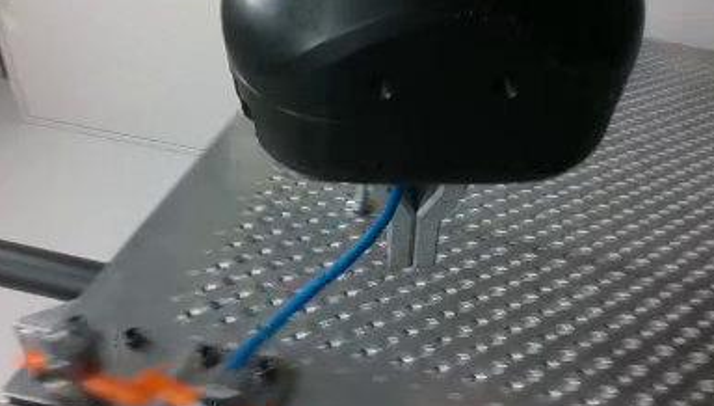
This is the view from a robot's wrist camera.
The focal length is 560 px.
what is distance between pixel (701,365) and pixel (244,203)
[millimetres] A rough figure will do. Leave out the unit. 304
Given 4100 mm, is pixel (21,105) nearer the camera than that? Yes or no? Yes
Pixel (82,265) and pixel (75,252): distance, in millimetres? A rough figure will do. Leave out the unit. 1032
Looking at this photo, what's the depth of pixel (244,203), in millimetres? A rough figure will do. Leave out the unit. 398
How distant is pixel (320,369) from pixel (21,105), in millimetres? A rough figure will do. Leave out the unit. 1705
